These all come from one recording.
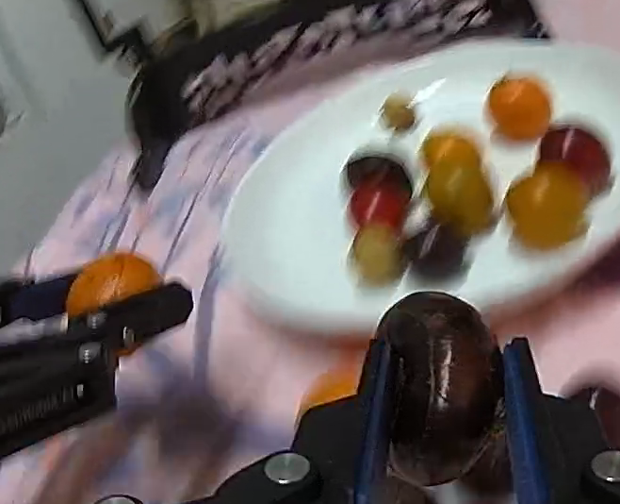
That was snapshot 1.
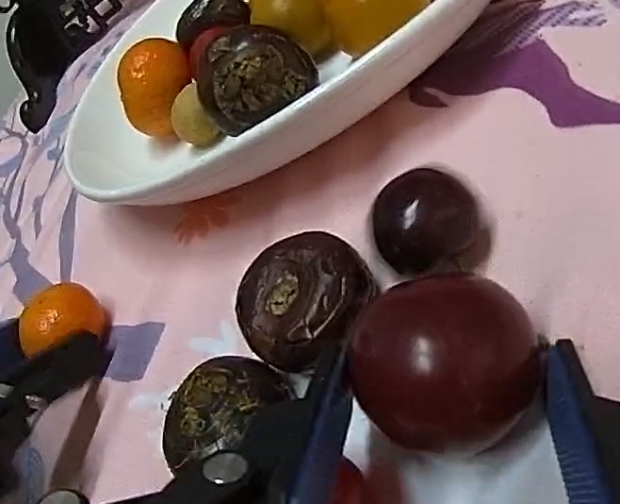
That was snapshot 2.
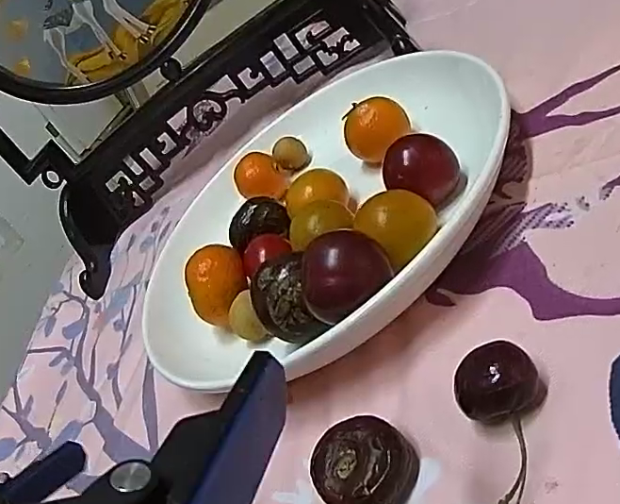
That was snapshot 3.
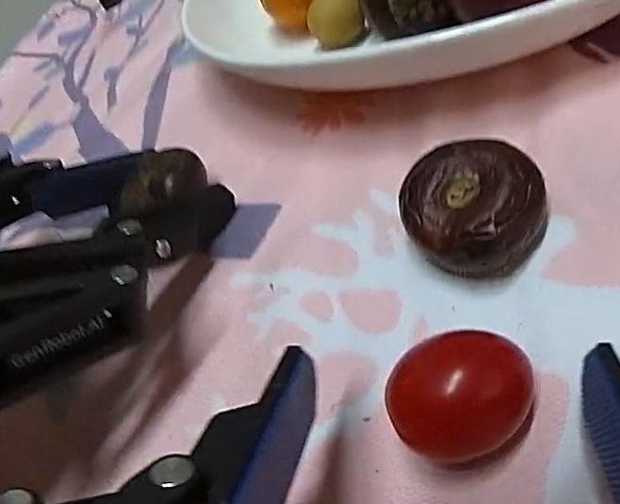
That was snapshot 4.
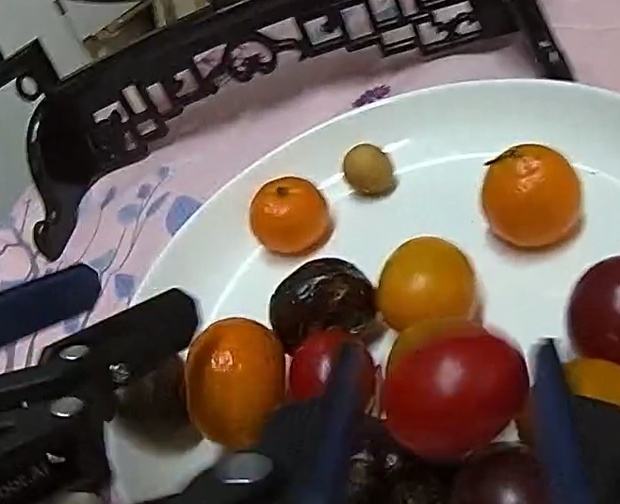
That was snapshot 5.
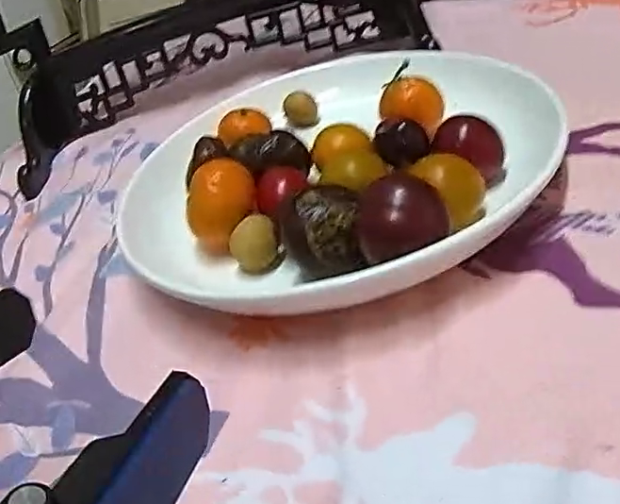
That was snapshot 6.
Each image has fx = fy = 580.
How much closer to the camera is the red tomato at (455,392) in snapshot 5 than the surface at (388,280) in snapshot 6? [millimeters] 112
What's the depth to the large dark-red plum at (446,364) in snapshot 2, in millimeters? 104
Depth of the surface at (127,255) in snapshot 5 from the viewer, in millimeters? 358
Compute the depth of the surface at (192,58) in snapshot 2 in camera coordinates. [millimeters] 251
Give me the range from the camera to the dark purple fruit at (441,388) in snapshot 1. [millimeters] 115
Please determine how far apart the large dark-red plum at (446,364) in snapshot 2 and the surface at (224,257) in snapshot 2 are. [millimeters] 123
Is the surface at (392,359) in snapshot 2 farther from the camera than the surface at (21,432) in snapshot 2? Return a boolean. false
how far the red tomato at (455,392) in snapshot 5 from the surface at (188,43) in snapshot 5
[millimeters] 334
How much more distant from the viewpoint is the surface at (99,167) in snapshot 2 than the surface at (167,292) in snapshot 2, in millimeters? 47
